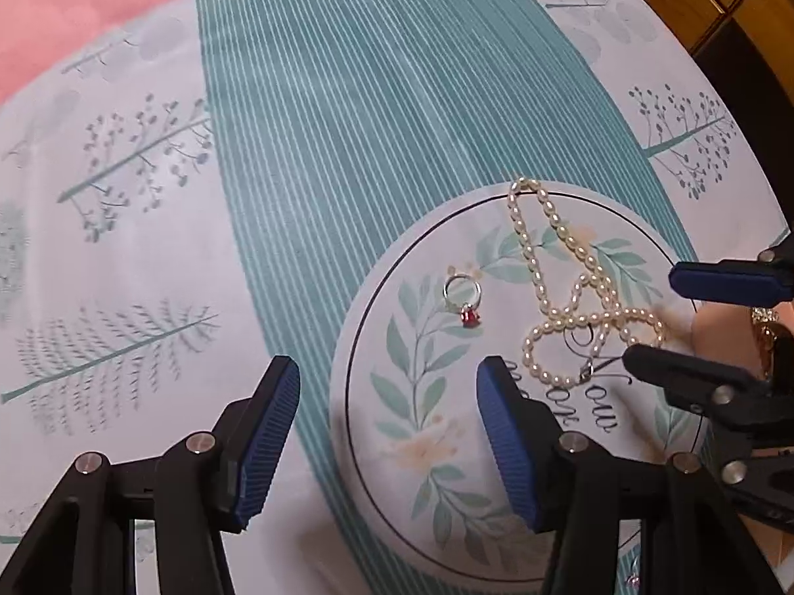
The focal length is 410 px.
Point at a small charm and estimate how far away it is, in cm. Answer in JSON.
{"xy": [467, 310], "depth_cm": 17.2}
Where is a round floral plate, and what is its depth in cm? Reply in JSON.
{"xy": [416, 465], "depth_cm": 15.3}
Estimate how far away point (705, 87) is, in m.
0.231
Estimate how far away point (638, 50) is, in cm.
23.3
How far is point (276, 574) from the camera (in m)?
0.134
